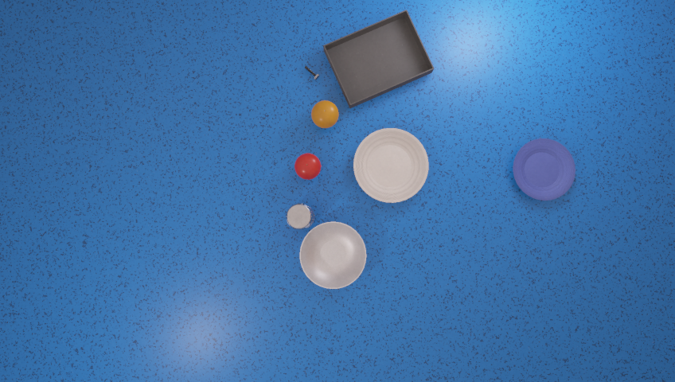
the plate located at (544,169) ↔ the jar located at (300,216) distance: 76 cm
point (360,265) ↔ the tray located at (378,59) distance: 63 cm
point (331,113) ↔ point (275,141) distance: 20 cm
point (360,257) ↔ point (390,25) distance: 72 cm
